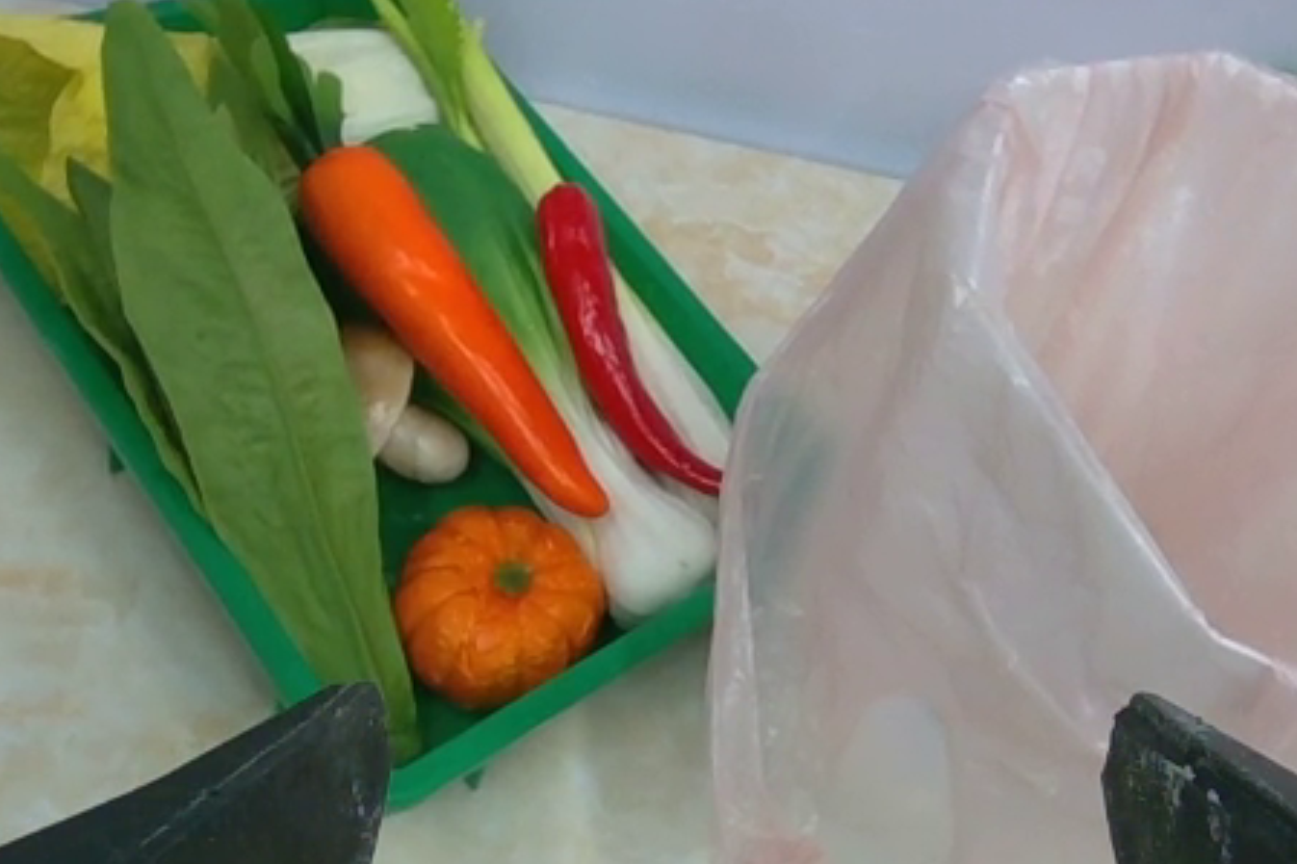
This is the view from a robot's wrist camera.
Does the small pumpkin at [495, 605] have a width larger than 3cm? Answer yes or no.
yes
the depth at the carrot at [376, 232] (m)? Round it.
About 0.47m.
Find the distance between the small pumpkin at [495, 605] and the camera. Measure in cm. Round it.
Estimated at 46cm.
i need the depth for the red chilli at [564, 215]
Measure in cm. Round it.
51cm from the camera.
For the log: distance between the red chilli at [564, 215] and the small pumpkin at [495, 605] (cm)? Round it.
Somewhere around 17cm.
